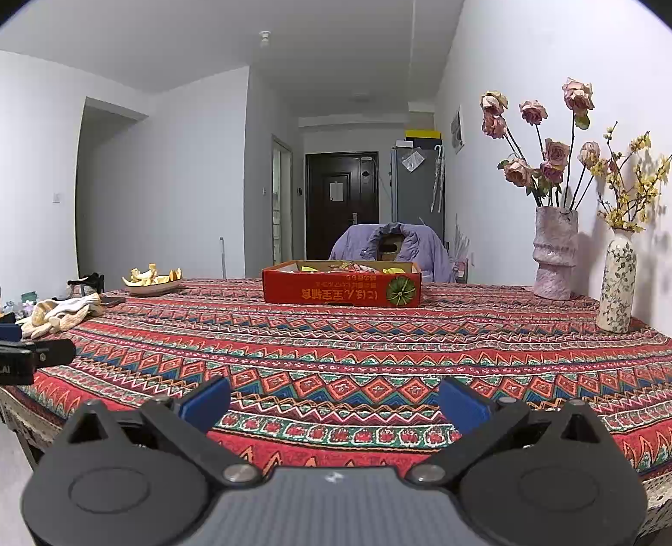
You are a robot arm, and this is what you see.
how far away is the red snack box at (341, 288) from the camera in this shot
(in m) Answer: 0.6
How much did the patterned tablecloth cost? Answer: The photo can't show what the tablecloth cost, so I can't tell.
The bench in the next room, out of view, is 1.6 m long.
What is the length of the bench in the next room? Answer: 1.6 m
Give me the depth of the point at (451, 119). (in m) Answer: 2.5
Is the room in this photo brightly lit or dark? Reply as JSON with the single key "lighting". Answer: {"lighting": "brightly lit"}
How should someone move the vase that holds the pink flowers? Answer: Grip the vase firmly around its body, keep it upright and move it slowly so that it doesn't tip or knock the blooms.
